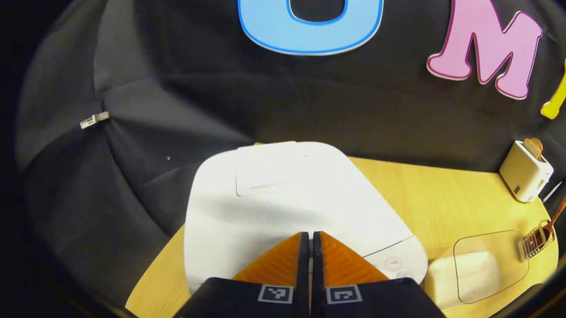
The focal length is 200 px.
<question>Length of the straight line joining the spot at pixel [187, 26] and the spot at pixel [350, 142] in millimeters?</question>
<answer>~558 mm</answer>
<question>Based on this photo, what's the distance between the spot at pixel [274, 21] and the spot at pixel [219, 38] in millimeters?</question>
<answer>~140 mm</answer>
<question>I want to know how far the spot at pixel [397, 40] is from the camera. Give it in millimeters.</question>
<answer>~267 mm</answer>
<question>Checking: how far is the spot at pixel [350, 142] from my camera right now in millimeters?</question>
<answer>~521 mm</answer>
